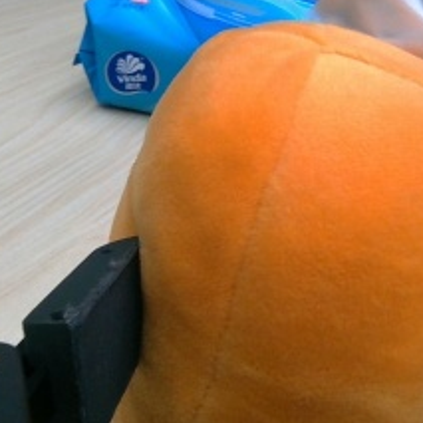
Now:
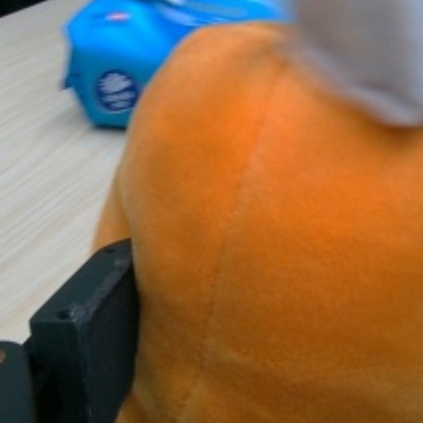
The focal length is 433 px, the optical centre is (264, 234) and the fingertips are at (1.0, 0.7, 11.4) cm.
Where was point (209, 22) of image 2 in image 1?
[228, 18]
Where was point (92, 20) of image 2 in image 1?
[112, 0]
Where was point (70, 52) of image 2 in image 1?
[84, 29]
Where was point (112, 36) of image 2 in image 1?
[131, 18]
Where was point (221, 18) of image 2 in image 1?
[240, 15]
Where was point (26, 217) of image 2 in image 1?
[34, 187]
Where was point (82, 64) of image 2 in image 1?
[96, 42]
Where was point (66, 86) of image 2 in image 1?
[76, 62]
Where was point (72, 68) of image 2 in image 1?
[84, 45]
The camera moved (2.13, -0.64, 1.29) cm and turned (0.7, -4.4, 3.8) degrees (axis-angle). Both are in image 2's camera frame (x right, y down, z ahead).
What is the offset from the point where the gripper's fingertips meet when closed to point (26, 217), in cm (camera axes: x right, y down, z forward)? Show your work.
Same point in image 1: (34, 187)
Lens distortion: small
Without the rotation = (34, 187) rotated by (-0.7, 4.4, -3.8) degrees = (73, 208)
Parallax in x = 73 - 26 = 47 px
Pixels from centre = 73 - 264 = -191 px
Depth = (focal length * move right - pixels from centre * move ahead) / parallax = (433 * 2.13 - (-191) * 1.29) / 47 = (922.29 - (-246.39)) / 47 = 1168.68 / 47 = 24.9 cm
Right of the camera = (x - centre x) * depth / focal length = (26 - 264) * 24.9 / 433 = -13.7 cm
Down from the camera = (y - centre y) * depth / focal length = (217 - 234) * 24.9 / 433 = -1.0 cm
Offset = (right, down, depth) - fingertips = (-13.7, -1.0, 24.9) - (1.0, 0.7, 11.4) = (-14.7, -1.7, 13.5) cm
Between the fingers? no
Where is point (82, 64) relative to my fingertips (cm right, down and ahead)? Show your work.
Same point in image 1: (96, 42)
Lens distortion: small
Without the rotation = (96, 42) rotated by (-0.7, 4.4, -3.8) degrees = (122, 63)
Parallax in x = 122 - 82 = 40 px
Pixels from centre = 122 - 264 = -142 px
Depth = (focal length * move right - pixels from centre * move ahead) / parallax = (433 * 2.13 - (-142) * 1.29) / 40 = (922.29 - (-183.18)) / 40 = 1105.47 / 40 = 27.6 cm
Right of the camera ~ -11.7 cm
Down from the camera ~ -10.9 cm
Offset = (right, down, depth) - fingertips = (-11.7, -10.9, 27.6) - (1.0, 0.7, 11.4) = (-12.7, -11.6, 16.2) cm
Between the fingers? no
